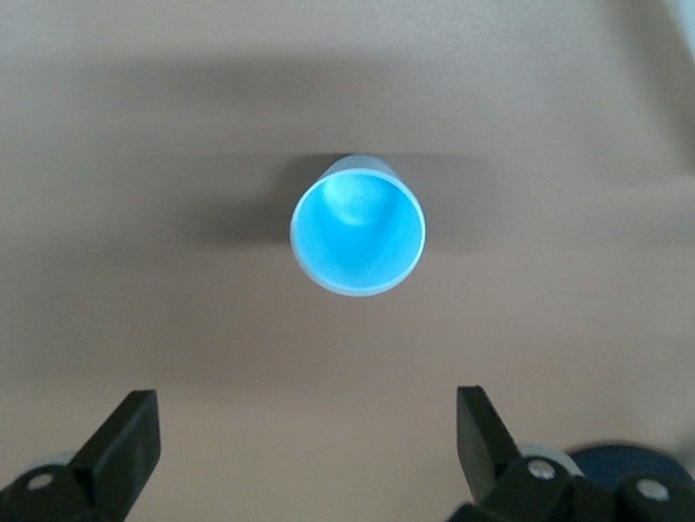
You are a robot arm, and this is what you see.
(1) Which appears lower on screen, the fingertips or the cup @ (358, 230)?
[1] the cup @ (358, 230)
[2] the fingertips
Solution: 2
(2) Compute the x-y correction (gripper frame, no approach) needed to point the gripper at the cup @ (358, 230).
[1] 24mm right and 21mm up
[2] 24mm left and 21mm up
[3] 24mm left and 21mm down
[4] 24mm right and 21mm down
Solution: 1
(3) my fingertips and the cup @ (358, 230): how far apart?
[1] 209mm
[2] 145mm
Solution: 1
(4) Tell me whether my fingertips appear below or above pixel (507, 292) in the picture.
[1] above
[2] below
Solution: 2
